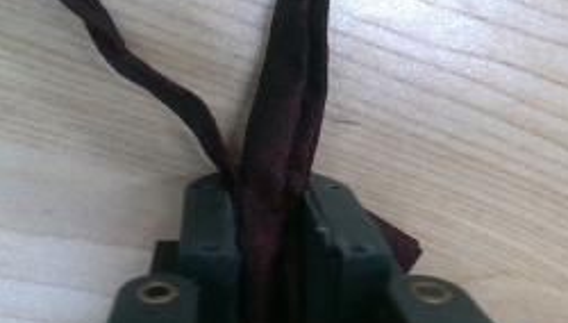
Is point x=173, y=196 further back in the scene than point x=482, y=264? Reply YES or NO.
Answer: NO
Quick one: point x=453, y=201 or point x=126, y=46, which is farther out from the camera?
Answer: point x=453, y=201
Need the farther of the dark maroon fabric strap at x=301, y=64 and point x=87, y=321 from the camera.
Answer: point x=87, y=321
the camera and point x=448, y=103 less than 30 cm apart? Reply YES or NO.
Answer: YES
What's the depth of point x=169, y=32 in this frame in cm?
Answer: 9.5
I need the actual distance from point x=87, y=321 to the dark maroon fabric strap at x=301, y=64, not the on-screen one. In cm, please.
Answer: 7.5
